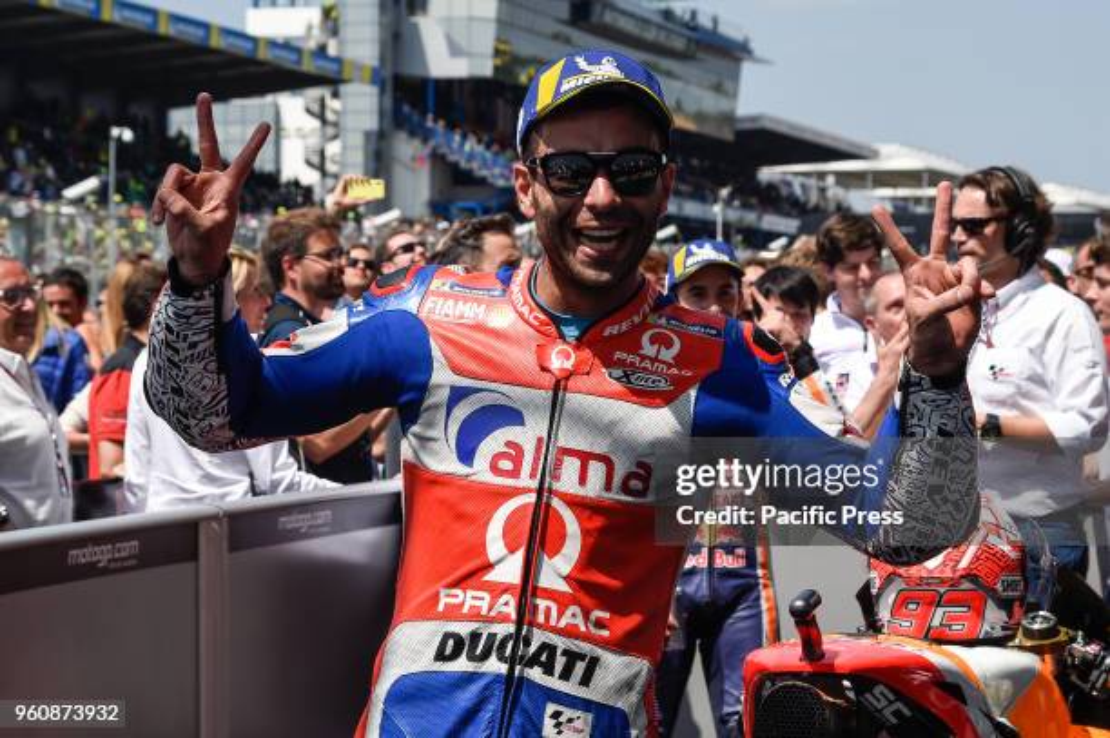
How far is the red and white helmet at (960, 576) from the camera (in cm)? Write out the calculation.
Opposite edges: (868, 566), (1025, 567)
Real size ≈ 31.2 cm
Size in pixels = sqrt((1025 - 868)^2 + (567 - 566)^2) = 157 px
Focal length ≈ 1580 px
Distance = focal length * real size / size in pixels = 1580 * 31.2 / 157 = 314.0 cm
